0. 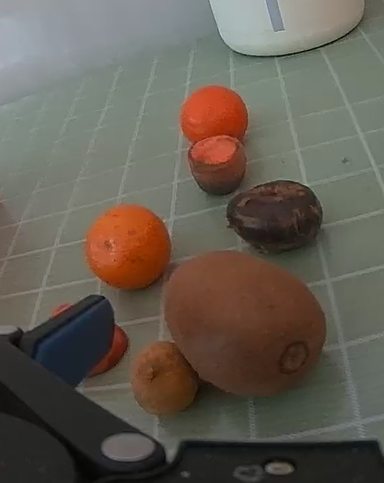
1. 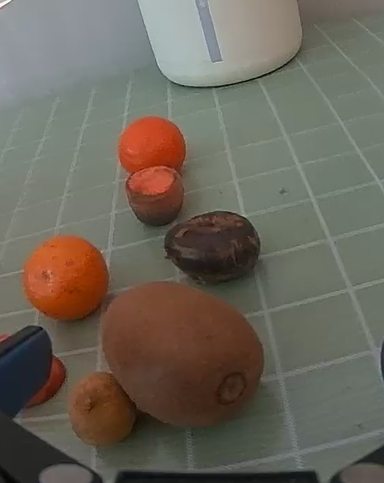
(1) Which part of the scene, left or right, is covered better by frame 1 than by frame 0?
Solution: Right.
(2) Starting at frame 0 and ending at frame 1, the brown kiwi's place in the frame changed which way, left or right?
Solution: Left.
